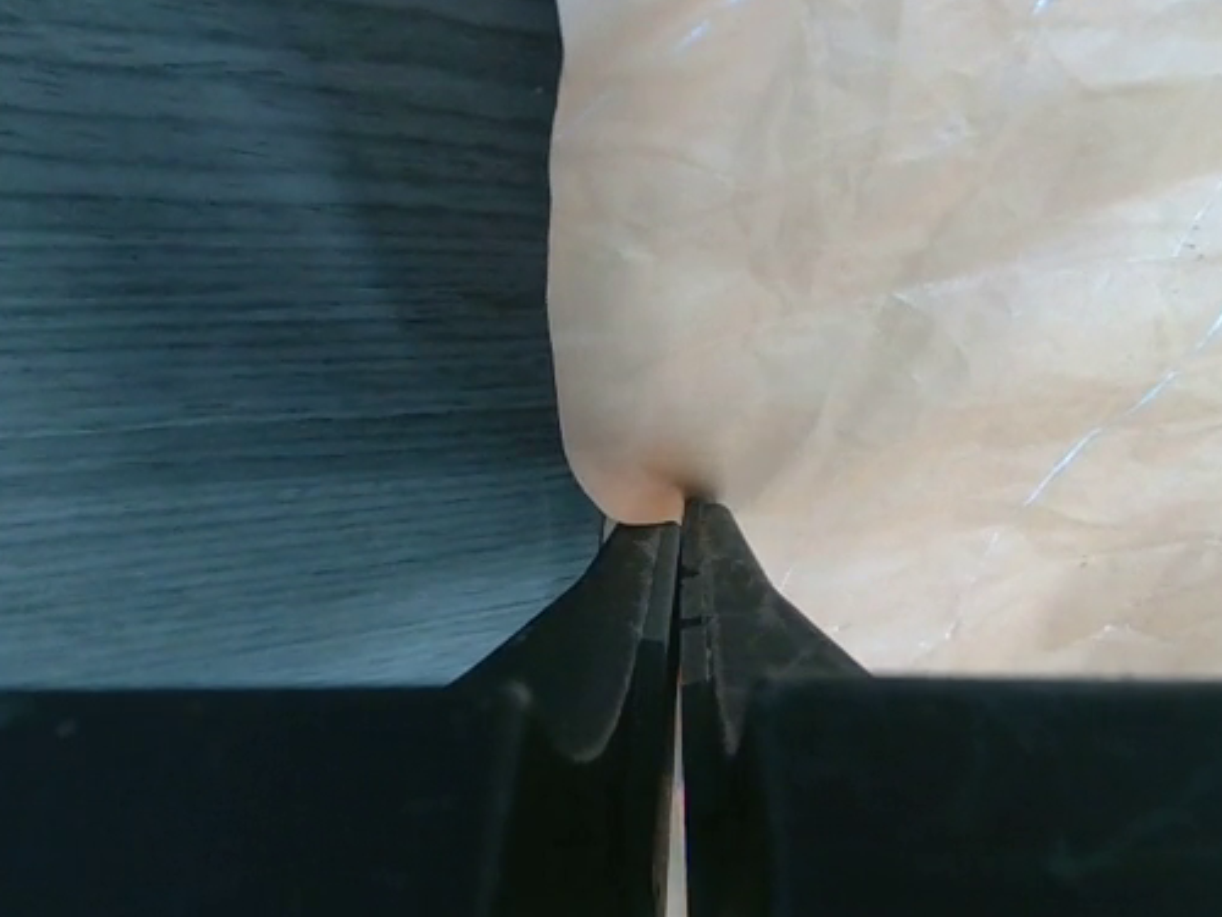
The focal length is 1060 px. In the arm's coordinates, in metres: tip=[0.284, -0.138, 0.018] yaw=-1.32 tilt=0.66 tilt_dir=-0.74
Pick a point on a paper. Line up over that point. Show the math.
Paper: at (1142, 140)
Going straight down, the gripper lands at: (665, 508)
Error right in the image: about 0.088 m
Error up in the image: about 0.040 m
Image right, in the arm's axes = (cos(yaw), sin(yaw)) = (cos(-1.32), sin(-1.32)) = (0.248, -0.969)
Image up, in the arm's axes = (-sin(yaw), cos(yaw)) = (0.969, 0.248)
Move = error right * image right + error up * image up = 0.088 * (0.248, -0.969) + 0.040 * (0.969, 0.248) = (0.061, -0.075) m
Goal = tip + move = (0.284, -0.138) + (0.061, -0.075) = (0.345, -0.213) m
Length of the move = sqrt(0.061^2 + (-0.075)^2) = 0.097 m
Lined up before the move (within 0.02 m)? 0.097 >= 0.02, so no
